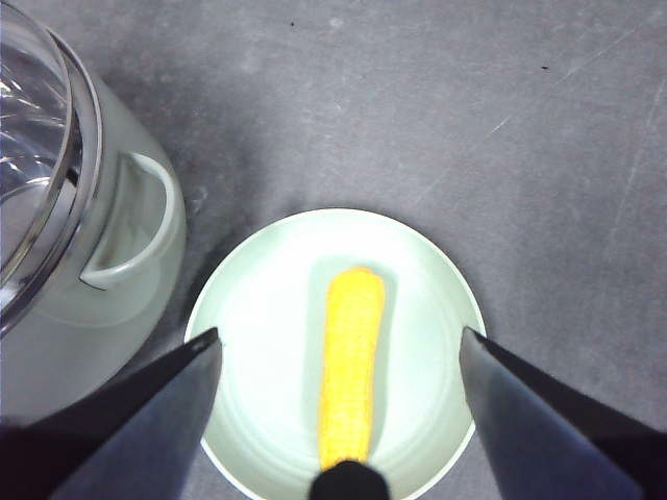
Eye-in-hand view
**I need the approach-axis distance from the fingertips to the lid @ (x=35, y=104).
A) 44.5 cm
B) 22.3 cm**
B

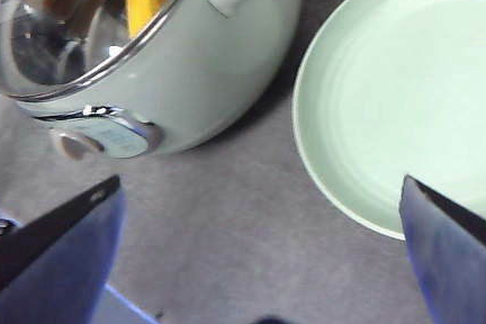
**I need the approach-axis distance from the fingertips to the plate @ (x=460, y=75).
A) 11.5 cm
B) 20.0 cm**
B

